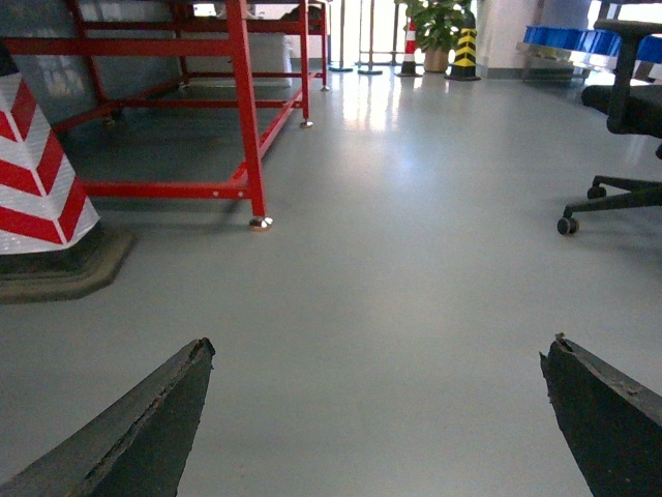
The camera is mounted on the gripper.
Prompt: How distant is pixel <31, 229> from pixel <97, 440>? Report lengths in cm. Reply in plain English.
Response: Around 124.5 cm.

Prompt: Give me the range from the camera to pixel <31, 254>. Report lengths in cm. Reply in plain English.
Response: I'd say 108.5 cm.

Prompt: Okay, pixel <578, 371> versus pixel <356, 408>: which one's closer to the camera? Reply in plain English.
Response: It looks like pixel <578, 371> is nearer.

Prompt: Let me know how far beyond pixel <97, 440> pixel <56, 253> sits along the viewing direction. Report lengths in cm. Reply in plain English.
Response: 102.4 cm, approximately.

Prompt: Checking: how far is pixel <31, 229> from my camera right now? Report lengths in cm. Reply in plain English.
Response: I'd estimate 105.8 cm.

Prompt: How far does pixel <24, 106> lie from the point of view of this shot? Report lengths in cm. Reply in plain English.
Response: It's about 99.7 cm away.

Prompt: how far pixel <578, 371> from pixel <56, 253>
Report lengths in cm. Reply in plain English.
Response: Looks like 128.7 cm.

